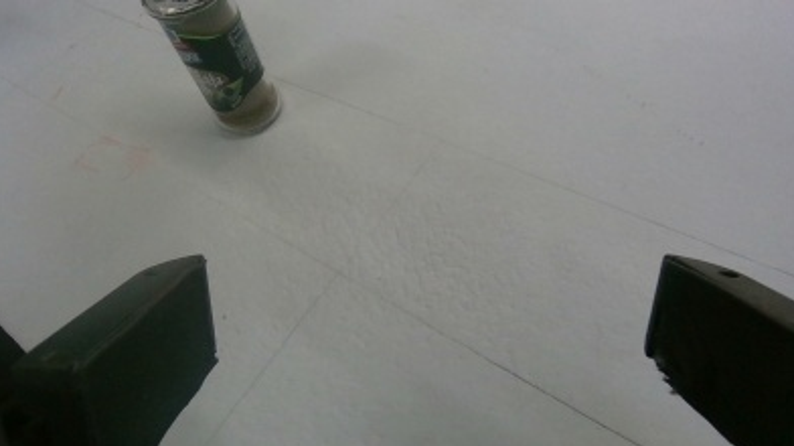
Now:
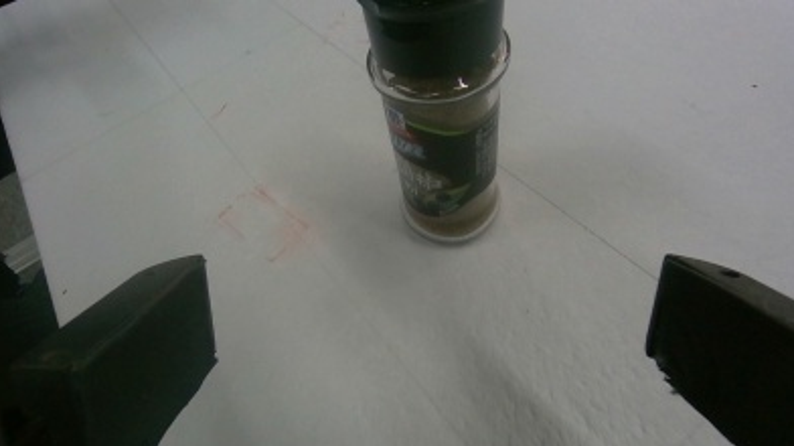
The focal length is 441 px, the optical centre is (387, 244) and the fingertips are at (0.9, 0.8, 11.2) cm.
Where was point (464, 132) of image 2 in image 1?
[219, 35]
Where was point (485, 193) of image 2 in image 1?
[259, 86]
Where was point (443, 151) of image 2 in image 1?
[211, 52]
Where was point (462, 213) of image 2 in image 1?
[248, 103]
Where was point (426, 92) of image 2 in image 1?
[183, 9]
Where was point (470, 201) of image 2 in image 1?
[250, 92]
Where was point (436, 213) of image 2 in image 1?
[230, 108]
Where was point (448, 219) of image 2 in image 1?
[241, 111]
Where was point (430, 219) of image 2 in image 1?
[229, 115]
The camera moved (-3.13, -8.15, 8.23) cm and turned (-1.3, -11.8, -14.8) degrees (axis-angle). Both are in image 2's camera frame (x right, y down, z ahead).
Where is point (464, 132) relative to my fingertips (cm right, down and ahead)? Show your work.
Match in image 1: (219, 35)
Lens distortion: small
With the camera's turn undone = (219, 35) rotated by (1.3, 11.8, 14.8) degrees = (372, 8)
Shift in y = 8 - 132 = -124 px
Pixels from centre = 8 - 244 = -236 px
Depth = (focal length * move down - pixels from centre * move ahead) / shift = (441 * (-8.15) - (-236) * 8.23) / (-124) = (-3594.15 - (-1942.28)) / (-124) = -1651.87 / (-124) = 13.3 cm
Right of the camera = (x - centre x) * depth / focal length = (464 - 387) * 13.3 / 441 = 2.3 cm
Down from the camera = (y - centre y) * depth / focal length = (132 - 244) * 13.3 / 441 = -3.4 cm
From the fingertips = (right, down, depth) - fingertips = (2.3, -3.4, 13.3) - (0.9, 0.8, 11.2) = (1.4, -4.2, 2.1) cm
Between the fingers? no
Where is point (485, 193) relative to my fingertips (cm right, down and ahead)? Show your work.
Match in image 1: (259, 86)
Lens distortion: small
With the camera's turn undone = (259, 86) rotated by (1.3, 11.8, 14.8) degrees = (396, 64)
Shift in y = 64 - 193 = -129 px
Pixels from centre = 64 - 244 = -180 px
Depth = (focal length * move down - pixels from centre * move ahead) / shift = (441 * (-8.15) - (-180) * 8.23) / (-129) = (-3594.15 - (-1481.4)) / (-129) = -2112.75 / (-129) = 16.4 cm
Right of the camera = (x - centre x) * depth / focal length = (485 - 387) * 16.4 / 441 = 3.6 cm
Down from the camera = (y - centre y) * depth / focal length = (193 - 244) * 16.4 / 441 = -1.9 cm
From the fingertips = (right, down, depth) - fingertips = (3.6, -1.9, 16.4) - (0.9, 0.8, 11.2) = (2.7, -2.7, 5.2) cm
Between the fingers? no
